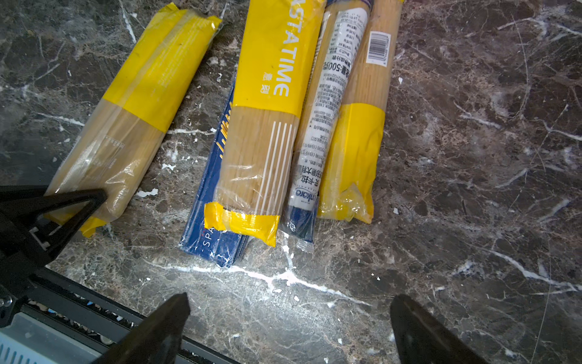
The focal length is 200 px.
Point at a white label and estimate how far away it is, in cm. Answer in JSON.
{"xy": [350, 21], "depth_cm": 21.9}
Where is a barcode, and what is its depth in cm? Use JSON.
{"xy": [379, 44], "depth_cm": 23.7}
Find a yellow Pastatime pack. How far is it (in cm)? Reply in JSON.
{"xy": [283, 23], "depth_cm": 21.8}
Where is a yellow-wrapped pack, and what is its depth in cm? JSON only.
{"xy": [108, 161], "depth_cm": 23.6}
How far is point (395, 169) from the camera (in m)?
0.256
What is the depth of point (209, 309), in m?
0.259
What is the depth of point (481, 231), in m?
0.242
